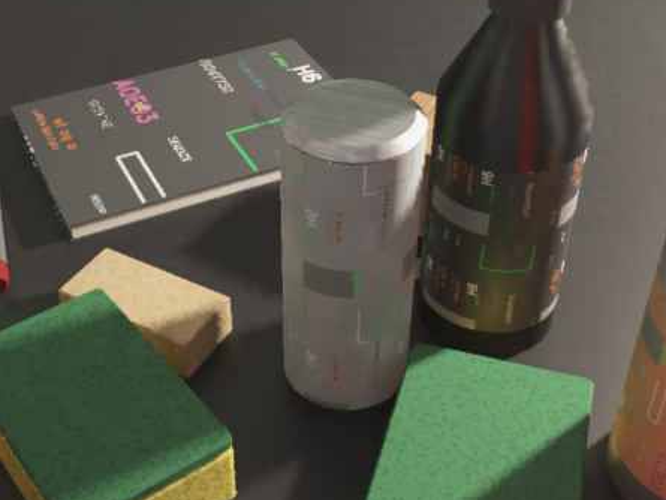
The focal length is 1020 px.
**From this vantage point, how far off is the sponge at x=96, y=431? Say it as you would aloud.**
Thirty-eight centimetres.

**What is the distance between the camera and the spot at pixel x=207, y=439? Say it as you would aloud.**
Thirty-eight centimetres.

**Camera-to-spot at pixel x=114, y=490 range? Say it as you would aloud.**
Thirty-six centimetres.

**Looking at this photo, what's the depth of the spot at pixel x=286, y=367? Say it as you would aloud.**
Forty-four centimetres.

